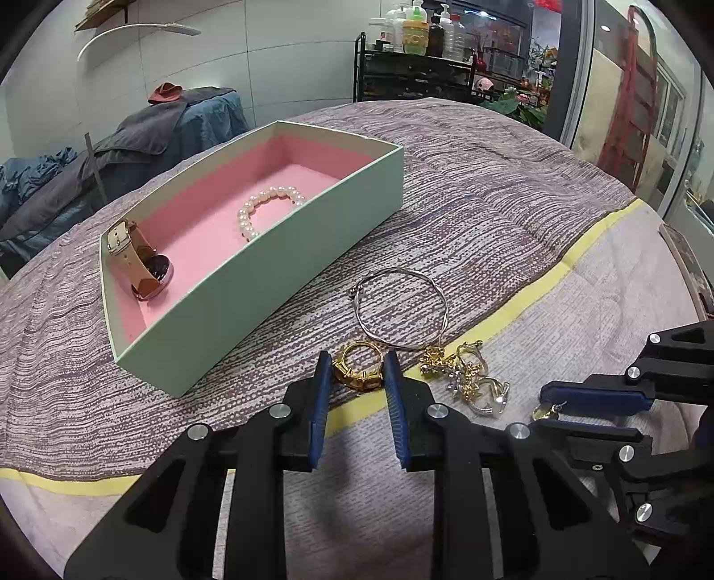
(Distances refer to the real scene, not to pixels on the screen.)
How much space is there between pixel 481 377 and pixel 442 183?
16.4 cm

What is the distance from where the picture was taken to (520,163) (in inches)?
11.65

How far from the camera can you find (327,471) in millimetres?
95

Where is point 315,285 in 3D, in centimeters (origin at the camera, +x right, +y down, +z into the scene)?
(-2.4, -0.1, 15.9)

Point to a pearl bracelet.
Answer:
(263, 205)

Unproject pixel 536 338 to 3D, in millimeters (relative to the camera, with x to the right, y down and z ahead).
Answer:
(96, 27, 122)

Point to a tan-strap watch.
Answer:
(143, 263)

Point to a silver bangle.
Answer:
(402, 308)

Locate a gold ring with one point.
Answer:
(359, 366)

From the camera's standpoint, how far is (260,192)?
0.213 m

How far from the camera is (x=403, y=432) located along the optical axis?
72 millimetres

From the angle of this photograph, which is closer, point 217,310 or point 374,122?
point 217,310

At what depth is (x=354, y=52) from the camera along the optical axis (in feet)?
2.894

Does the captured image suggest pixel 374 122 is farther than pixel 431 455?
Yes

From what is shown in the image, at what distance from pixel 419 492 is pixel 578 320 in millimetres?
128

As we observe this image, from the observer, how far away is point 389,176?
0.162 m

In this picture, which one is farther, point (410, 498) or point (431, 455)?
point (410, 498)

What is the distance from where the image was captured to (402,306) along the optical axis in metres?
0.145

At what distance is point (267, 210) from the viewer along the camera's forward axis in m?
0.209

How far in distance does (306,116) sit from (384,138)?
0.159m
